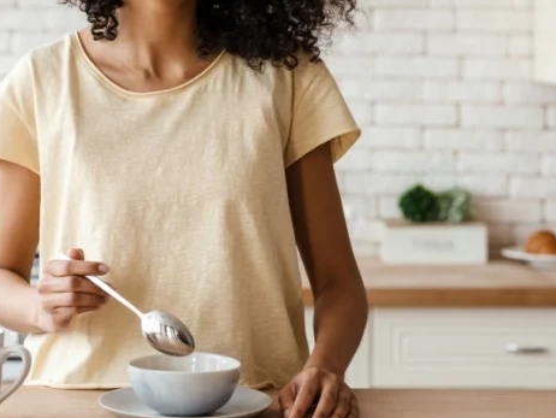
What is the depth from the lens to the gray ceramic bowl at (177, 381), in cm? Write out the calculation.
Opposite edges: (128, 379), (240, 379)
Physical span across the line of sight: about 14.6 cm
Apparent span = 240 - 128 = 112 px
Focal length: about 1340 px
Depth = focal length * physical span / apparent span = 1340 * 14.6 / 112 = 174.7 cm
